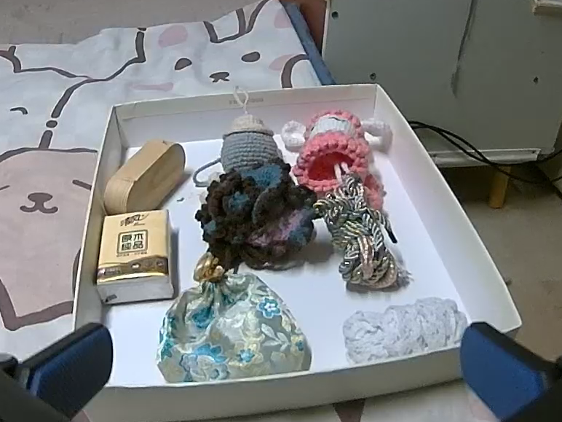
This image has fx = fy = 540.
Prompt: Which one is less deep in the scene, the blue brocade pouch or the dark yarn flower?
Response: The blue brocade pouch

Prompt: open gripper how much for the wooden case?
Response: About 47 millimeters

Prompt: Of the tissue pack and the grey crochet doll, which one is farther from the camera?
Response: The grey crochet doll

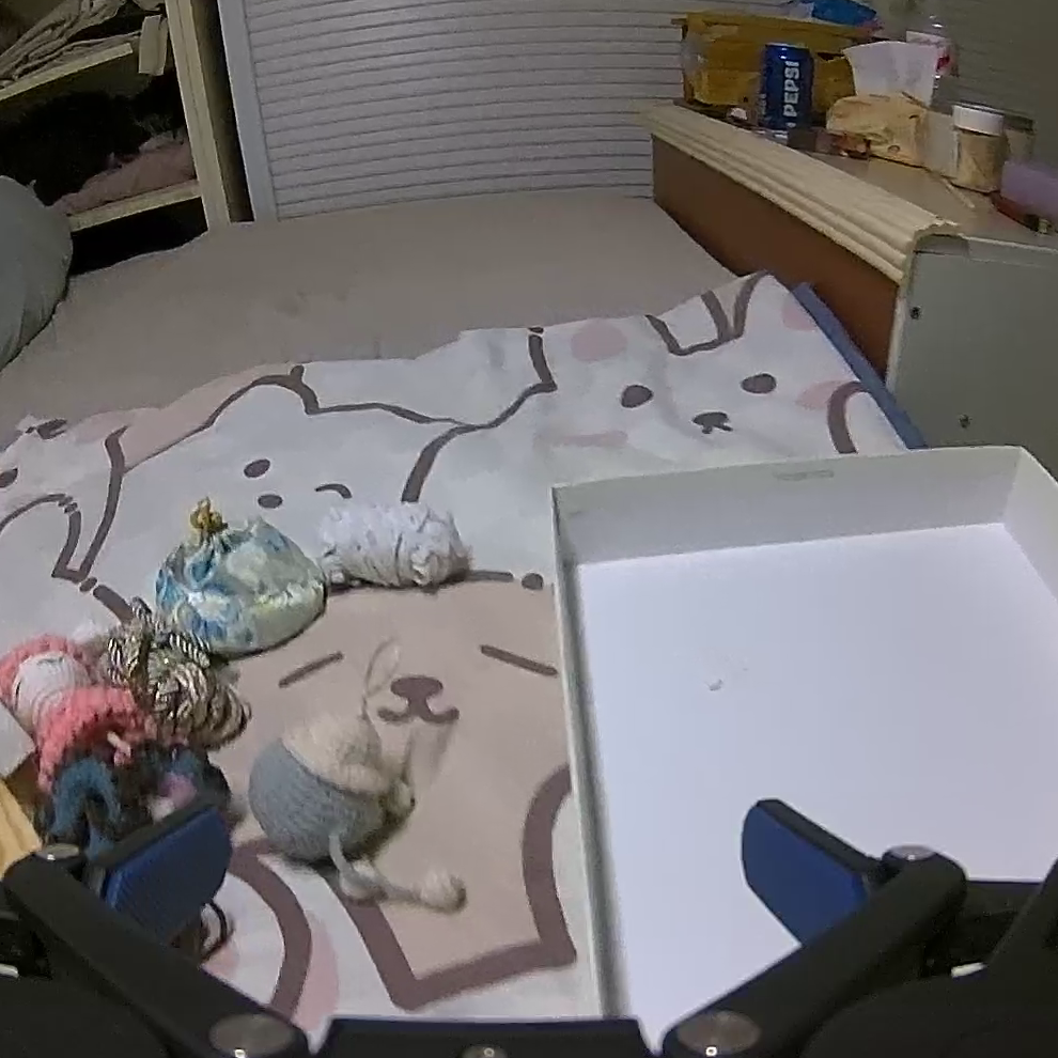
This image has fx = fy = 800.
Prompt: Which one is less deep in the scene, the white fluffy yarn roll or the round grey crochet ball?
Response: The round grey crochet ball

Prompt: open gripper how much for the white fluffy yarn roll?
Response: About 42 millimeters

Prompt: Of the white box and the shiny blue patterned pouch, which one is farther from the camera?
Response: The shiny blue patterned pouch

